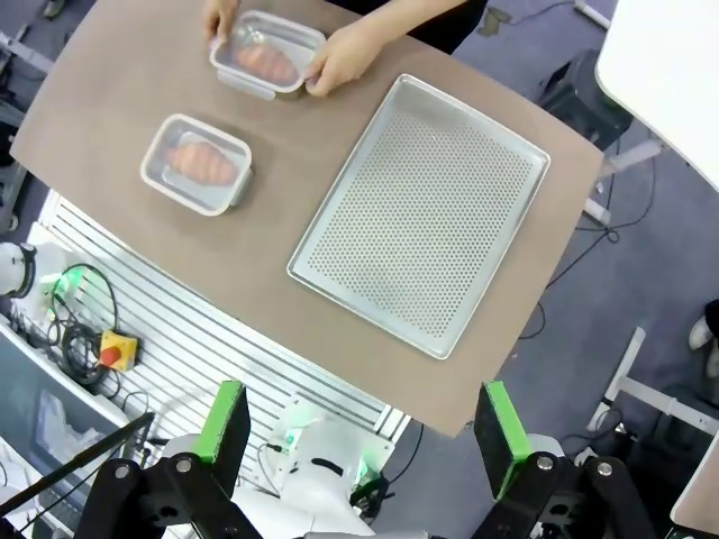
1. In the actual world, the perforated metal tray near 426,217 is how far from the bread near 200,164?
Approx. 39.2 centimeters
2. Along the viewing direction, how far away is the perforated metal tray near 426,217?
Approx. 66.6 centimeters
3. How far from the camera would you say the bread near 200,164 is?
Approx. 63.7 centimeters
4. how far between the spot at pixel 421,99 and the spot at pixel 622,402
Approx. 164.5 centimeters
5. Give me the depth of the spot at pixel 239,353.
Approx. 82.1 centimeters
